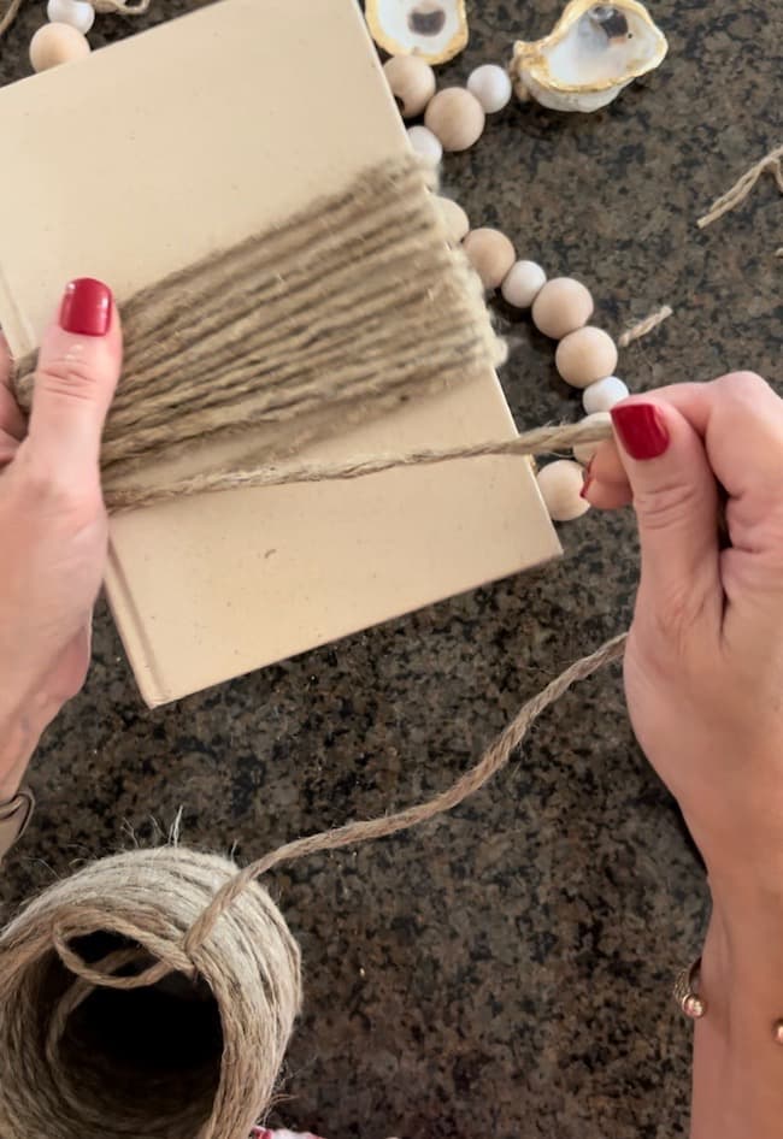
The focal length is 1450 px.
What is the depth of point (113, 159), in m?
0.44
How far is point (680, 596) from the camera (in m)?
0.41
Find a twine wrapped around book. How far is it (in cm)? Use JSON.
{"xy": [298, 331], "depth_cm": 43.9}
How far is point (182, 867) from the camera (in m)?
0.48
